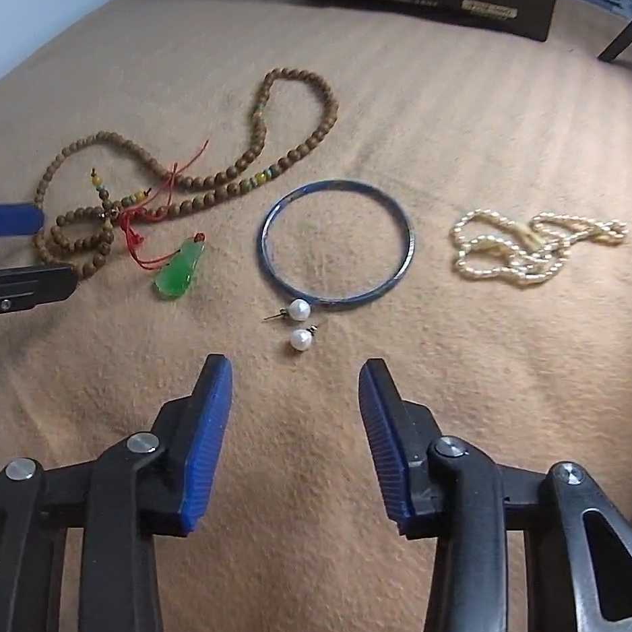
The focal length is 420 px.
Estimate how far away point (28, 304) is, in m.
0.153
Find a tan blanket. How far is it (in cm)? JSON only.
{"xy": [295, 569], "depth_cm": 11.6}
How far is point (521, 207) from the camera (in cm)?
18.4
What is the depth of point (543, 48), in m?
0.267
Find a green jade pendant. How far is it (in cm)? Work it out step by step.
Location: (176, 277)
Edges: (161, 294), (203, 243)
Size in the image = sqrt((203 - 161)^2 + (294 - 243)^2) = 66 px
Actual size ≈ 3.2 cm
Distance = focal length * actual size / size in the image = 420 * 3.2 / 66 = 20.4 cm
